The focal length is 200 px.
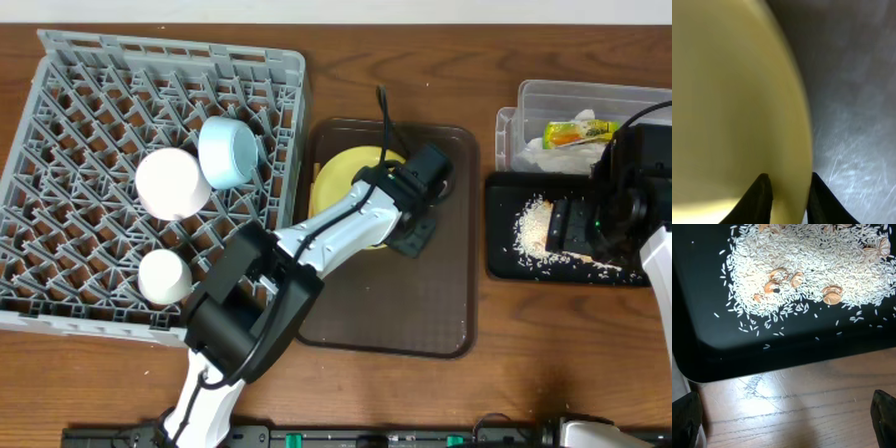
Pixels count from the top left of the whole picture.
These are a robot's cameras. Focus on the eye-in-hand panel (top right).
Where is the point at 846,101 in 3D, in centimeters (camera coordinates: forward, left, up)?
(9.3, -2.9, 0.5)

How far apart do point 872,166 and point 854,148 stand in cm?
1.4

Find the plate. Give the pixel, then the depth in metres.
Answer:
(677, 93), 0.085 metres

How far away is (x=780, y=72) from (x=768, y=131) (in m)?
0.026

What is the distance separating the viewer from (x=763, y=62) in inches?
3.26

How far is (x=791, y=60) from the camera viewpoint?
84 mm

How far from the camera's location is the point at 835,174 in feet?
0.330

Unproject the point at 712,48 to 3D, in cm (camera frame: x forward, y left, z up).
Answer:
(8.1, 2.9, 2.5)

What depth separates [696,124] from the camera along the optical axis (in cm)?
8.8

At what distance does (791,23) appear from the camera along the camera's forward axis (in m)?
0.084

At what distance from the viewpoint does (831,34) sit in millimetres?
86

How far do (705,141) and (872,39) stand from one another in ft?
0.281

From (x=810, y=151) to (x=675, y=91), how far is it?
0.065m

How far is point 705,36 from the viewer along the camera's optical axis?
7.9 cm

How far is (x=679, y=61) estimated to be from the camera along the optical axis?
0.082 meters
